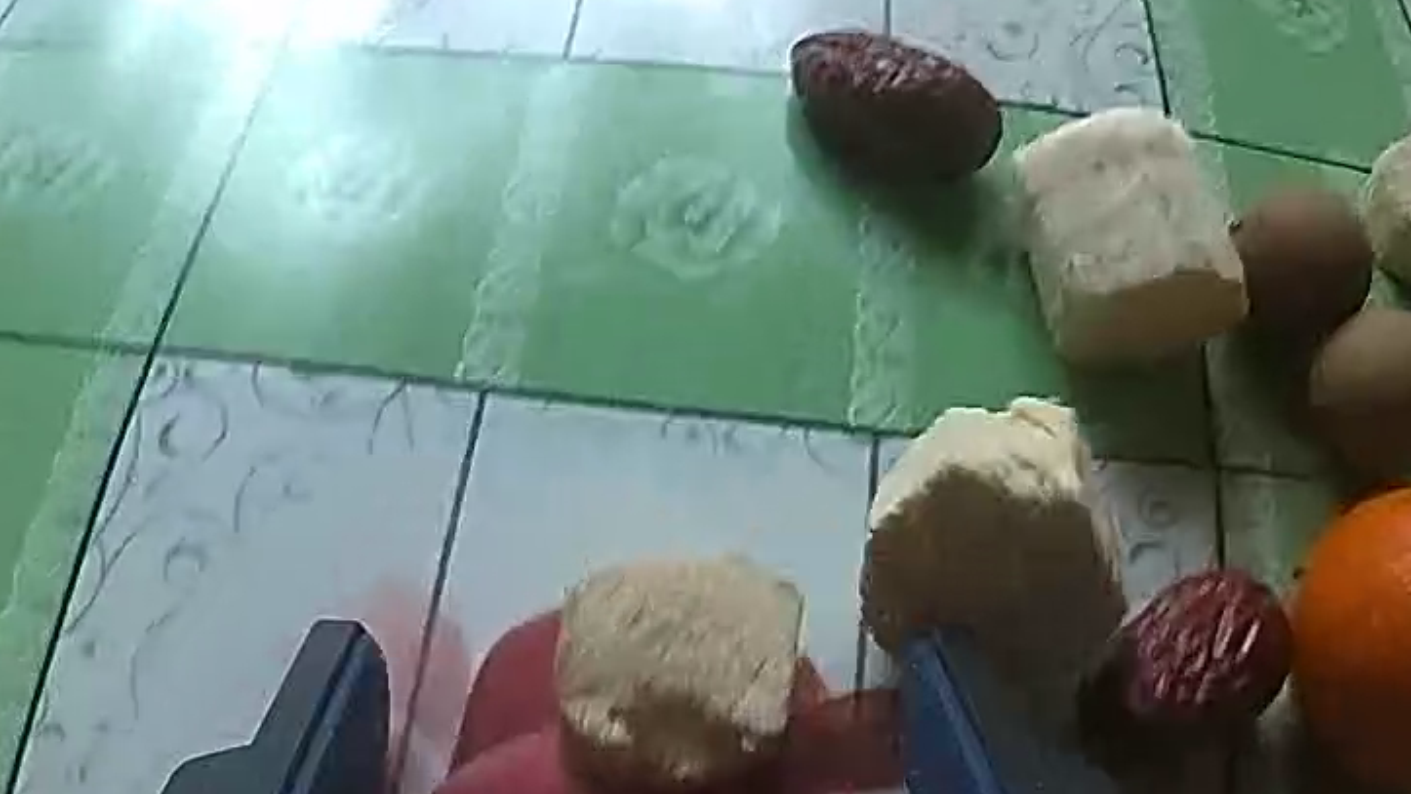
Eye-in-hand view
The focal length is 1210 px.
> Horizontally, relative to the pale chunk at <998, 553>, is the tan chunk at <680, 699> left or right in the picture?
left
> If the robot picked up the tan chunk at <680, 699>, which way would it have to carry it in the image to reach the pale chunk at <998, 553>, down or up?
up
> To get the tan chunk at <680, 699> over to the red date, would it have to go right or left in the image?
right
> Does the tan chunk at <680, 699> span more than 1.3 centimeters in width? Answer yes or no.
Yes.
